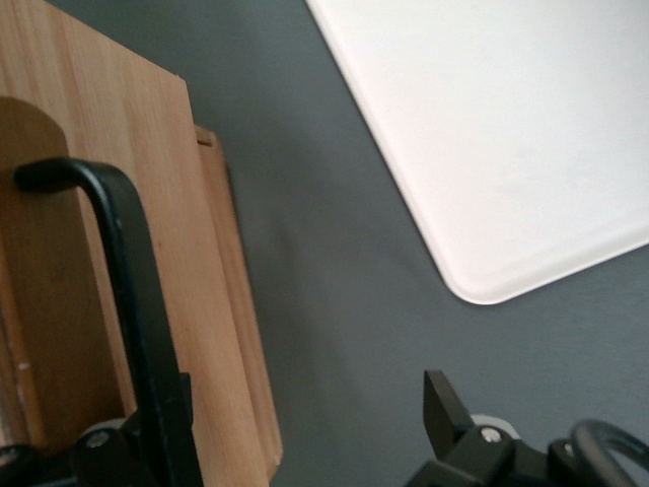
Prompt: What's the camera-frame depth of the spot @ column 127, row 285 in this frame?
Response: About 106 mm

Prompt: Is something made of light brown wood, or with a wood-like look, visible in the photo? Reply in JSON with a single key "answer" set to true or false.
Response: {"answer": true}

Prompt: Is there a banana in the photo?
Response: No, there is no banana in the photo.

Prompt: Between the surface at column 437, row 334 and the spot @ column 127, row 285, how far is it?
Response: About 305 mm

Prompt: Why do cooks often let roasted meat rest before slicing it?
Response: Resting helps the meat keep more of its juices when it is cut.

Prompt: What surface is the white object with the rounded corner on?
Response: The white object is on a plain grey surface.

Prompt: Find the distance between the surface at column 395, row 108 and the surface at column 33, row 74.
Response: About 274 mm

